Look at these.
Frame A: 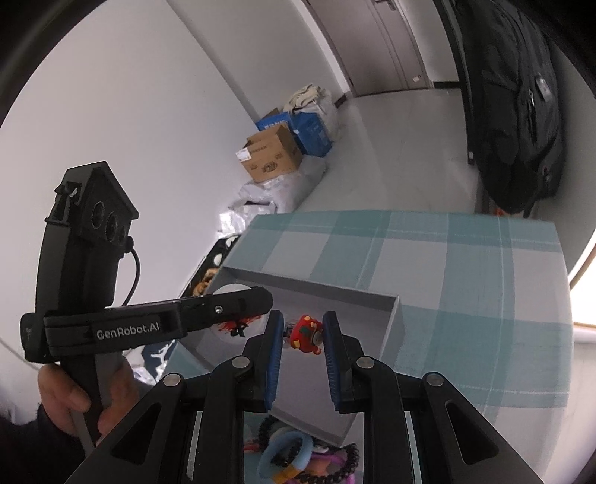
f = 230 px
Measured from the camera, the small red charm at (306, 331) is 0.113 metres away.
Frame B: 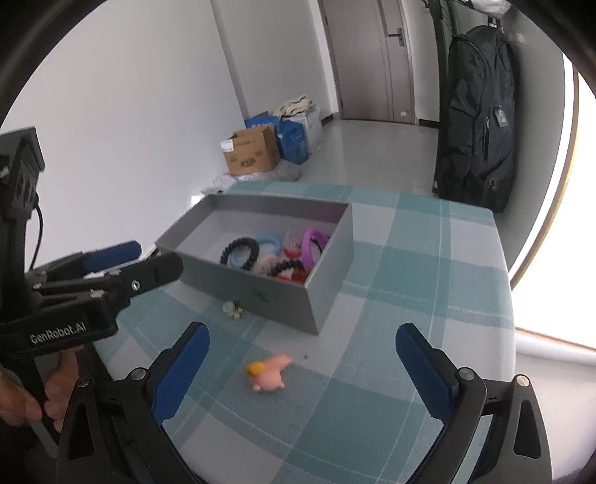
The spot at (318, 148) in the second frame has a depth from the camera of 1.567 metres.
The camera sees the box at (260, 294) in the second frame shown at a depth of 0.165 metres.
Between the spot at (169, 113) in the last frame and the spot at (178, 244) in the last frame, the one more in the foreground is the spot at (178, 244) in the last frame.
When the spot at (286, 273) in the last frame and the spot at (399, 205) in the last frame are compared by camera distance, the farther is the spot at (399, 205) in the last frame.
